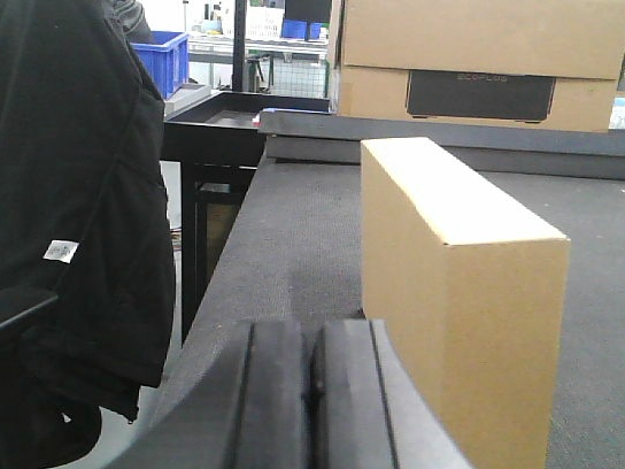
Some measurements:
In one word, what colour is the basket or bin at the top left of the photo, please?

Blue

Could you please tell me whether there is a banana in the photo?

No, there is no banana in the photo.

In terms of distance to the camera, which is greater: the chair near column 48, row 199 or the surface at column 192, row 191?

The surface at column 192, row 191 sits farther back.

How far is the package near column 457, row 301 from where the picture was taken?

It's roughly 250 mm from the lens.

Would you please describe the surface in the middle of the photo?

It is a flat, dark grey tabletop.

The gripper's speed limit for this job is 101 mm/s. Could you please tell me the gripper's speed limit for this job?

The gripper's speed limit for this job is 101 mm/s.

